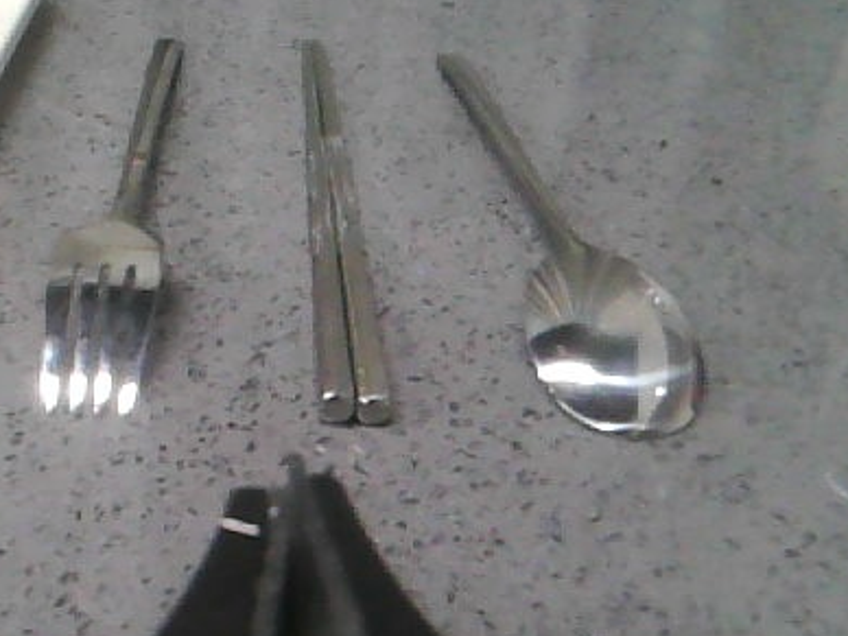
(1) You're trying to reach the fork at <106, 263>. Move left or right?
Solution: left
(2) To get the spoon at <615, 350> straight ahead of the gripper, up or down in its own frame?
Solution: down
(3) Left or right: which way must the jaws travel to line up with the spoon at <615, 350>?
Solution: right
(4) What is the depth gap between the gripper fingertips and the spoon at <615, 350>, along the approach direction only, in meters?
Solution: 0.11 meters
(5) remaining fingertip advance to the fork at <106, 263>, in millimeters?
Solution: 116 millimeters
